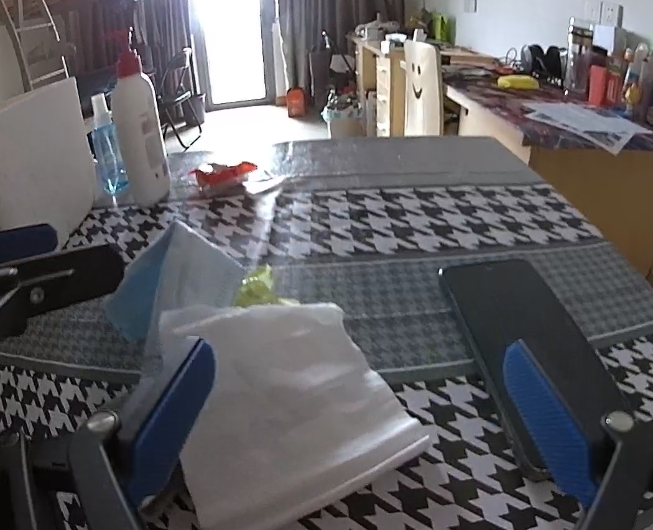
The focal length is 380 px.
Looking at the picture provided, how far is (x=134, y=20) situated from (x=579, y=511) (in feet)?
12.715

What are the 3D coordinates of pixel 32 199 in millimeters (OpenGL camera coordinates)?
(-285, 56, -283)

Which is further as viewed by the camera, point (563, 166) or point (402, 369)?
point (563, 166)

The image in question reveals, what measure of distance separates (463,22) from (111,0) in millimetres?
2573

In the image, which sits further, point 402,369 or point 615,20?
point 615,20

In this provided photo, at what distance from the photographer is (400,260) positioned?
0.295 m

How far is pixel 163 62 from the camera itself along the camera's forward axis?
10.148 feet

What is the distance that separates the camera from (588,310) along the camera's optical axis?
230mm

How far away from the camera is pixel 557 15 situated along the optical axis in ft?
3.300

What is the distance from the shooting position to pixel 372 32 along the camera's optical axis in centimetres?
231.5

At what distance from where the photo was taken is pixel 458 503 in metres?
0.144

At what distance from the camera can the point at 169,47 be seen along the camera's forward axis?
3038mm

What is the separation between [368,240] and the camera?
0.319m

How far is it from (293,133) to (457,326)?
2828 mm

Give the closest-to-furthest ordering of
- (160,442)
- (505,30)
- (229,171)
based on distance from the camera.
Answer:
(160,442) → (229,171) → (505,30)

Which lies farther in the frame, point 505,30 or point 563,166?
point 505,30

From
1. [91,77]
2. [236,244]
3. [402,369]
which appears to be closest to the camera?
[402,369]

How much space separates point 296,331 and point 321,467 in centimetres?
7.4

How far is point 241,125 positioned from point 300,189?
306.4cm

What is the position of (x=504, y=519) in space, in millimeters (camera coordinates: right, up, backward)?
(78, -120, -133)

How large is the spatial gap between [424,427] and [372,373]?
1.68 inches

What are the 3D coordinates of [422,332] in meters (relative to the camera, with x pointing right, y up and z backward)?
(0.060, -0.043, -0.234)

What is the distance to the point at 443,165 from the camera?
442 millimetres
